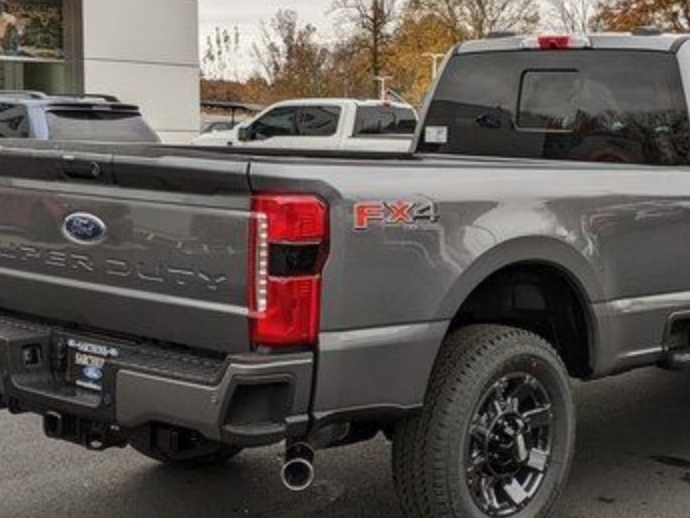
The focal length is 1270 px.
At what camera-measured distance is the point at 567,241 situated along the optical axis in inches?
190

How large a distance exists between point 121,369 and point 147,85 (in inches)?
812

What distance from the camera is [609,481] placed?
568cm

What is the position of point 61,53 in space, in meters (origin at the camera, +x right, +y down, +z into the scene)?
(-5.23, -3.81, 23.94)

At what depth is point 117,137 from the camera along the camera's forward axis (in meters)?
14.4

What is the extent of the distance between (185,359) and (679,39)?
9.60 feet

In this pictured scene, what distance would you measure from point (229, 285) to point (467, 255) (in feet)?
2.94

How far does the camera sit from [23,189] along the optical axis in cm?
477

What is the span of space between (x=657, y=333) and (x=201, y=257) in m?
2.14

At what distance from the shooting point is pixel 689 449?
6.25 meters

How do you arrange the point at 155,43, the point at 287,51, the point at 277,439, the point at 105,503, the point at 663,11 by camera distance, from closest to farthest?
1. the point at 277,439
2. the point at 105,503
3. the point at 155,43
4. the point at 663,11
5. the point at 287,51

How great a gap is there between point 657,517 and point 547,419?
2.45ft

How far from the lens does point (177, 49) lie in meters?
24.6

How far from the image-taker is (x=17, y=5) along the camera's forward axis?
76.4ft

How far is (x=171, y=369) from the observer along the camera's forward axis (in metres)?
4.13

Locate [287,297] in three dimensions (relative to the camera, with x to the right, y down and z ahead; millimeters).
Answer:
(-178, 118, 3938)

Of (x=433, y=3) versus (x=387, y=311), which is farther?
(x=433, y=3)

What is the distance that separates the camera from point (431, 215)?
4.30 metres

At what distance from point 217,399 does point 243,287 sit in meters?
0.36

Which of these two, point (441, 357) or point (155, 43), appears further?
point (155, 43)

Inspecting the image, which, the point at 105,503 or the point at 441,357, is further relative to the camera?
the point at 105,503

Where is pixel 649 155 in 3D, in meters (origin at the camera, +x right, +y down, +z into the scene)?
(1.40, -0.48, 5.75)

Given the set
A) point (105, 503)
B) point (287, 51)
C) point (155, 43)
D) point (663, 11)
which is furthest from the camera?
point (287, 51)
